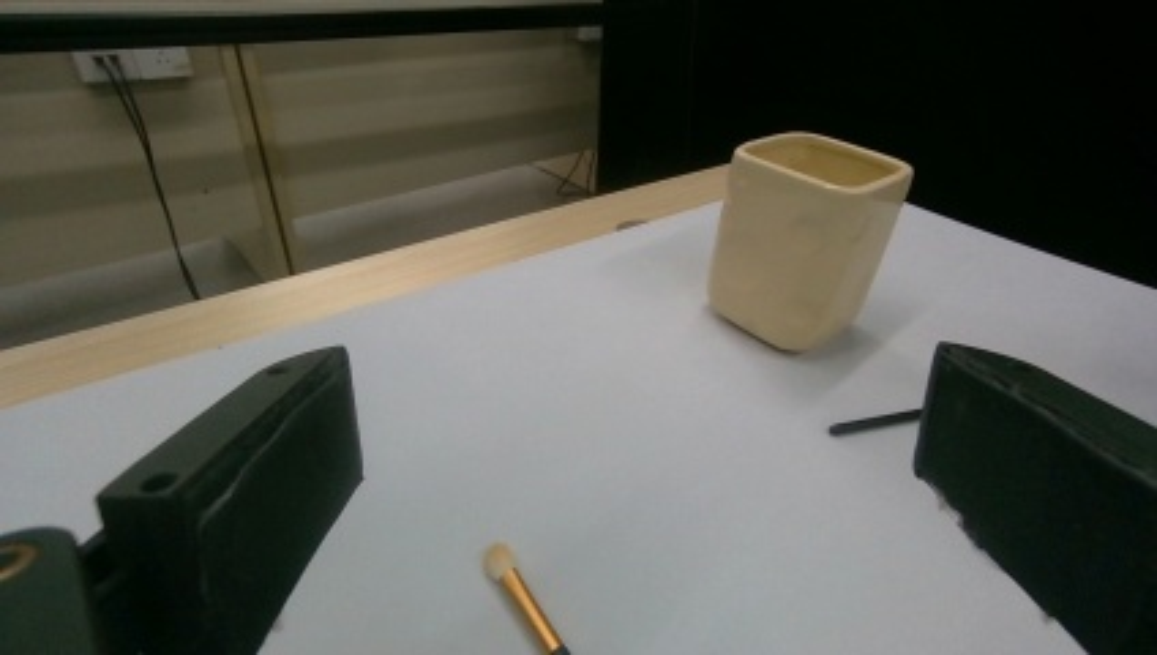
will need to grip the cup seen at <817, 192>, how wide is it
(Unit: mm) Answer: Roughly 96 mm.
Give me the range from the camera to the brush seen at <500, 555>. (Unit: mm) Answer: Roughly 234 mm.
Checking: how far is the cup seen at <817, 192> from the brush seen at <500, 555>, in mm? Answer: Roughly 234 mm.
